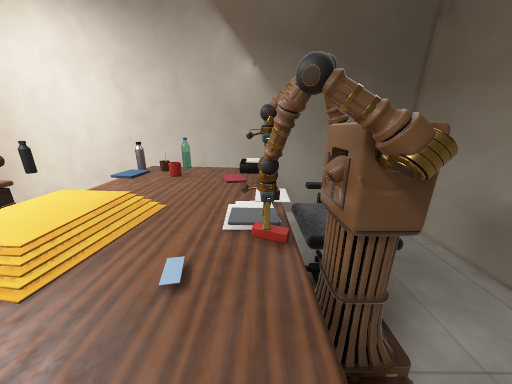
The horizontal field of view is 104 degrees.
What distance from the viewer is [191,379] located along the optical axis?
1.087ft

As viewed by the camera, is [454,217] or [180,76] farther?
[180,76]

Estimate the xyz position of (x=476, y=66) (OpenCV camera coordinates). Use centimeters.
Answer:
(199.3, -113.5, 181.6)

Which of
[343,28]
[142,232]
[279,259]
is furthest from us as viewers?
[343,28]

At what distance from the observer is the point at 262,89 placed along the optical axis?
2.422m

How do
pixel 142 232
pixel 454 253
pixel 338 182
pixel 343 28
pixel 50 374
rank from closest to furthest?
pixel 50 374 → pixel 338 182 → pixel 142 232 → pixel 454 253 → pixel 343 28

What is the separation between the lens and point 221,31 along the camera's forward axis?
2.242 metres

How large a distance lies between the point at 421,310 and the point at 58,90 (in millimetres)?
4164

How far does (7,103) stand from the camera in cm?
245.1

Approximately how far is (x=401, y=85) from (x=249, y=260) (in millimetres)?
2927

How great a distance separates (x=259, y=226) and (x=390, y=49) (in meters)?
2.802

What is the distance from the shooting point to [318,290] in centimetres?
99.0

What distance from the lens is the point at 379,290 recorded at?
759mm

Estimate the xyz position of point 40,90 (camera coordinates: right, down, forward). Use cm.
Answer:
(-258.5, -121.7, 241.0)

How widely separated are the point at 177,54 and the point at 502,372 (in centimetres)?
353.1

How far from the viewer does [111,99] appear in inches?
96.24

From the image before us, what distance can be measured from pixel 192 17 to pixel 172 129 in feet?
4.028

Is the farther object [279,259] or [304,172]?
[304,172]

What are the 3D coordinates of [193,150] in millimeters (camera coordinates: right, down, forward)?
(-820, -544, 2635)

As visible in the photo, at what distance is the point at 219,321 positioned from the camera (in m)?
0.431

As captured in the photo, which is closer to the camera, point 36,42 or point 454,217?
point 454,217

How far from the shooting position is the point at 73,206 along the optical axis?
89.4 centimetres

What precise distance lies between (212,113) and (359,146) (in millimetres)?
2256
